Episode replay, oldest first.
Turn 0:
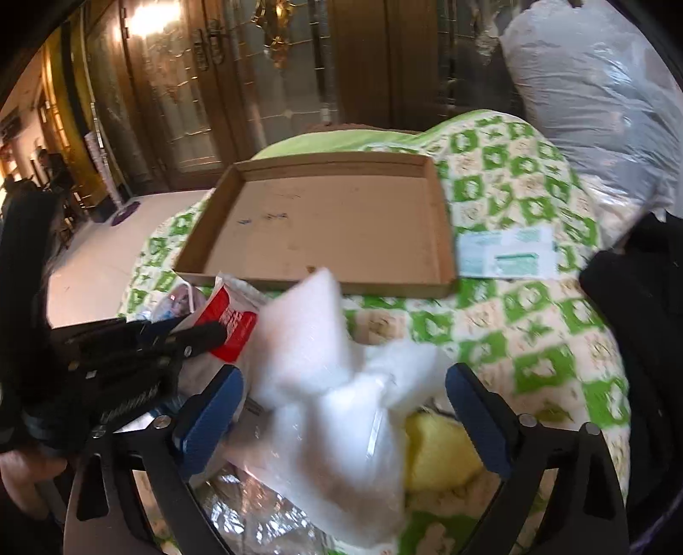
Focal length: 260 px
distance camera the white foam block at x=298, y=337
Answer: 15.0 centimetres or so.
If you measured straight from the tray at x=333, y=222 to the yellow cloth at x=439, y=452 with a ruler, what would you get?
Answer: Approximately 26.6 centimetres.
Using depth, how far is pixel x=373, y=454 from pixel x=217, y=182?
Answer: Somewhere around 179.6 centimetres.
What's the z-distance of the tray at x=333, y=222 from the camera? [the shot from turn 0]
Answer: Maybe 31.0 centimetres.
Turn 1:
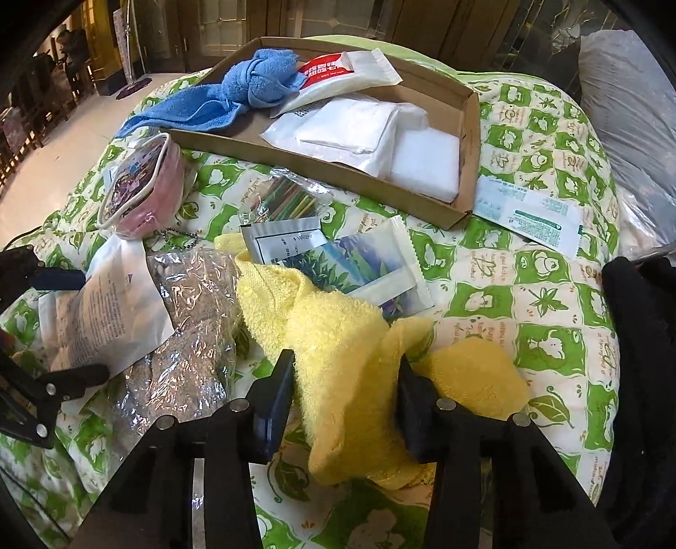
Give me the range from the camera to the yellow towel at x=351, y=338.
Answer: 9.5 centimetres, roughly.
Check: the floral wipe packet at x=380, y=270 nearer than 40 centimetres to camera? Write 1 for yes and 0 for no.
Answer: 1
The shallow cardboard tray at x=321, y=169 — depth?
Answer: Approximately 18.5 centimetres.
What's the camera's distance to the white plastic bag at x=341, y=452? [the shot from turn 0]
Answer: It's roughly 11.0 centimetres from the lens.
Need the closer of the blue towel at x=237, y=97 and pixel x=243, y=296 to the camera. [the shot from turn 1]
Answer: Looks like pixel x=243, y=296.
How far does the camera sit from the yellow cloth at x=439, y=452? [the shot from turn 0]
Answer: Estimated at 11.7 centimetres.
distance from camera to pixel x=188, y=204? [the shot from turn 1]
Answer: Roughly 17.4 centimetres.
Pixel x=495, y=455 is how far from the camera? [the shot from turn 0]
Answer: Roughly 6.0 centimetres.
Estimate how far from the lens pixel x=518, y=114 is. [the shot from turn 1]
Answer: The depth is 21.1 centimetres.
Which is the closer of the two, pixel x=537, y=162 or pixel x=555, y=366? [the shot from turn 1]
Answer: Pixel x=555, y=366 is closer to the camera.
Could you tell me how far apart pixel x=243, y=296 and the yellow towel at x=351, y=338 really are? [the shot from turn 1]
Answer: Estimated: 6.5 centimetres.
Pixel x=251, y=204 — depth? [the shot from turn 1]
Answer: It's roughly 17.8 centimetres from the lens.
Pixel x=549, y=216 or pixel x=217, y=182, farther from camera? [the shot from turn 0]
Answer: It's pixel x=217, y=182.
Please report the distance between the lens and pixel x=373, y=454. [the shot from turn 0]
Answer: I'd say 10.3 centimetres.
